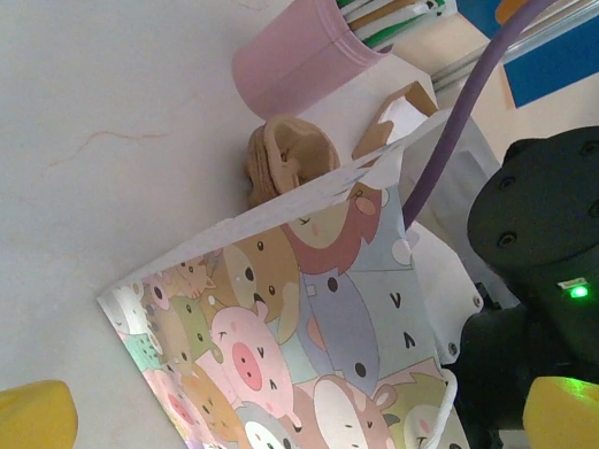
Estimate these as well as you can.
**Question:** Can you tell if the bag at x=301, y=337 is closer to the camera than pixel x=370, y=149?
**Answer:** Yes.

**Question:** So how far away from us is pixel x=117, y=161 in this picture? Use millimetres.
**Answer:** The depth is 390 millimetres.

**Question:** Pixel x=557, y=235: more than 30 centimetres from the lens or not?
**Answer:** No.

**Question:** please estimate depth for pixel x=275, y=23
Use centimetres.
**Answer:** Approximately 48.8 centimetres.

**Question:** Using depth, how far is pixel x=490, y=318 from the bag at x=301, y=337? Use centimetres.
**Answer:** Approximately 9.3 centimetres.

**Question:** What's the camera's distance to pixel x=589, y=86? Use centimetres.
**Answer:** I'd say 78.8 centimetres.

